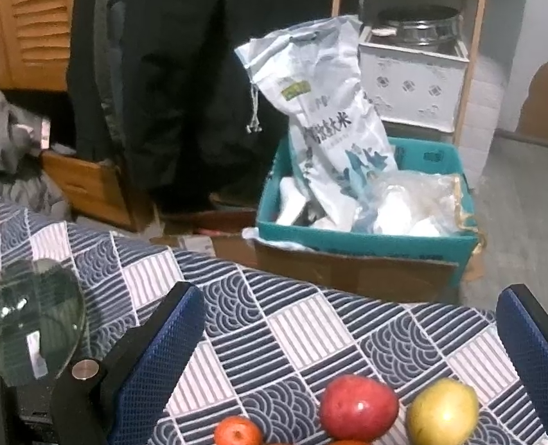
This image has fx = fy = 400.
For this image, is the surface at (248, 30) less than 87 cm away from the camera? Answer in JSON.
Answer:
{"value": true}
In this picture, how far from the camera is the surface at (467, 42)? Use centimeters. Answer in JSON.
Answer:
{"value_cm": 71.0}
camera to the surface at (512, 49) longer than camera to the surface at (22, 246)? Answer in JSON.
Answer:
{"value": true}
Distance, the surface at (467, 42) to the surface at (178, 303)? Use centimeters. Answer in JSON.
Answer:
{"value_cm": 84.6}
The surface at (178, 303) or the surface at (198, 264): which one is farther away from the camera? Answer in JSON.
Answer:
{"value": "surface at (198, 264)"}
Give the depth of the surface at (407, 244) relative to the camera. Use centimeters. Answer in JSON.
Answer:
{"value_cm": 57.2}
